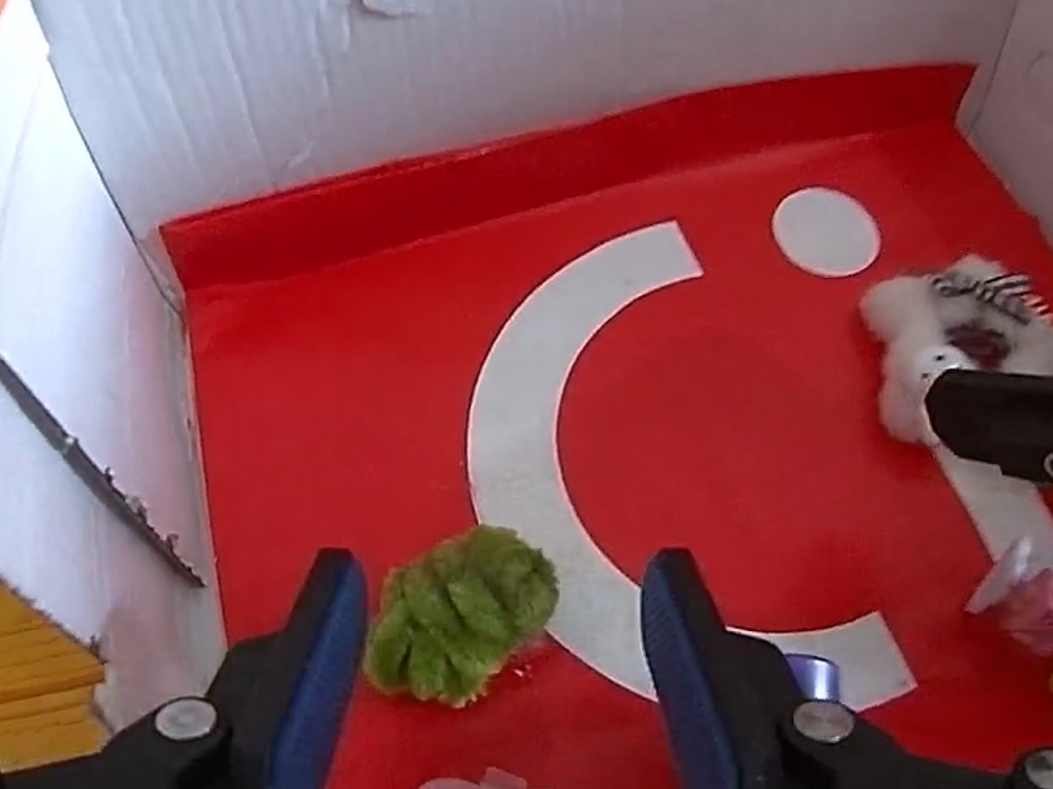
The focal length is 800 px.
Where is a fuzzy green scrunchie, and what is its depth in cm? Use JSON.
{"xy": [461, 607], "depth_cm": 13.7}
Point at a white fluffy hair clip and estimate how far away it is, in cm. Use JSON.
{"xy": [968, 313], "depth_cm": 17.9}
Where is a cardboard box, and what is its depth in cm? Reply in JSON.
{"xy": [302, 25], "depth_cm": 16.2}
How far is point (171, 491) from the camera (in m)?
0.161
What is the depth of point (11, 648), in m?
0.160
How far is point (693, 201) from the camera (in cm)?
22.1
